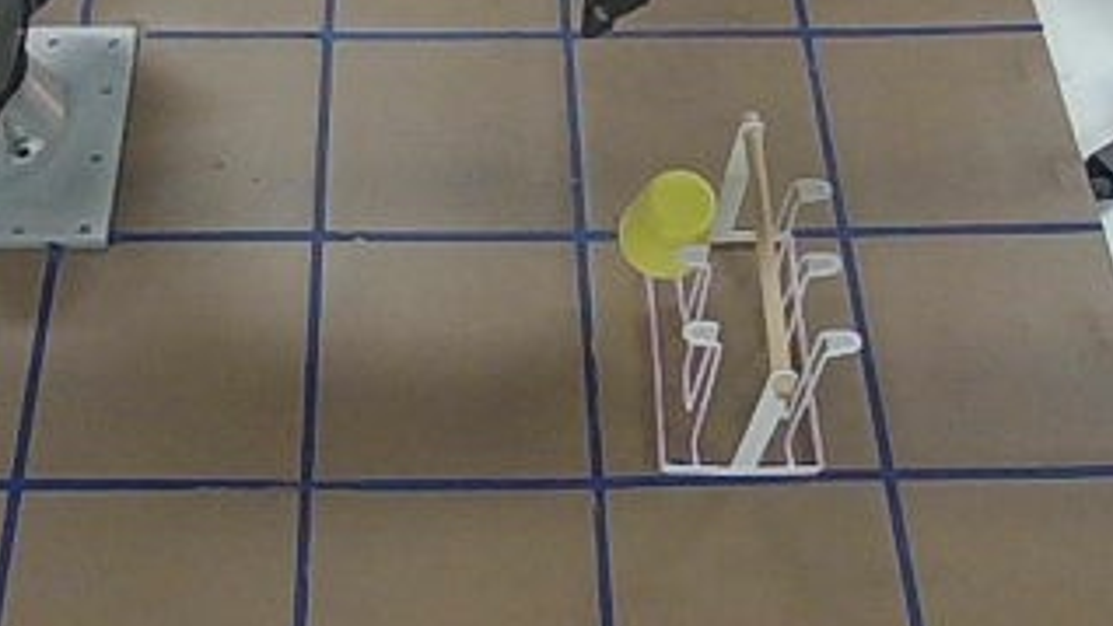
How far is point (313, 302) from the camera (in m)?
1.15
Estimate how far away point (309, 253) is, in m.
1.17
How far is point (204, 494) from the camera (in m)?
1.06
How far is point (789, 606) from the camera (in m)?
1.01
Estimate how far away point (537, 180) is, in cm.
121.2
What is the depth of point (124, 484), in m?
1.06
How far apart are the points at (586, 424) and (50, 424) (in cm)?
45.2
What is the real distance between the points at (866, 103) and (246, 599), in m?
0.75
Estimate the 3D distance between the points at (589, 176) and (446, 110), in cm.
15.7
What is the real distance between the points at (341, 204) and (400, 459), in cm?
26.2
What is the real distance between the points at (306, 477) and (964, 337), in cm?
58.0
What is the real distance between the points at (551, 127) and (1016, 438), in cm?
49.5
